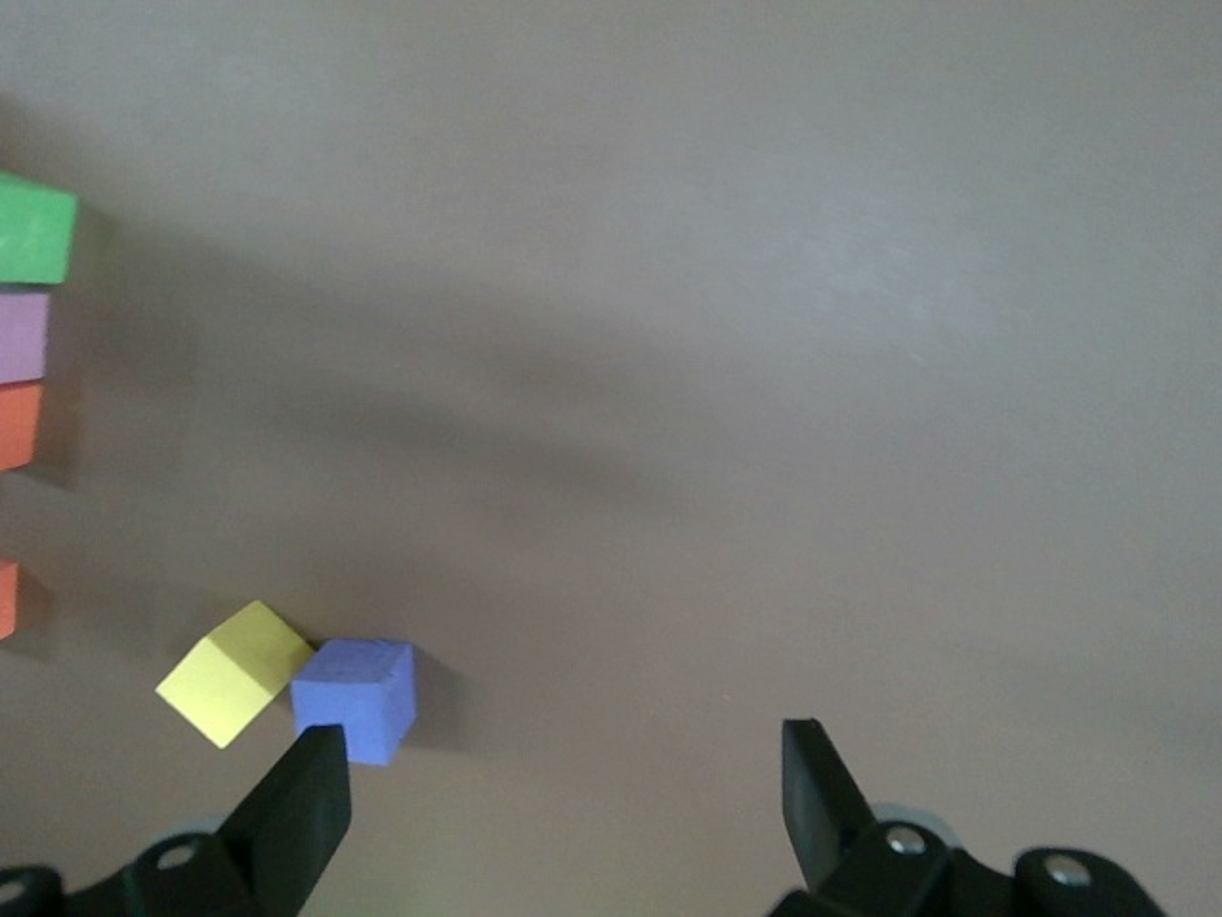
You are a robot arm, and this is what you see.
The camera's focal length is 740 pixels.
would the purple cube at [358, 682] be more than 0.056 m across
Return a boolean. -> True
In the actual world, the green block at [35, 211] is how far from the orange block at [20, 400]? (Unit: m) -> 0.130
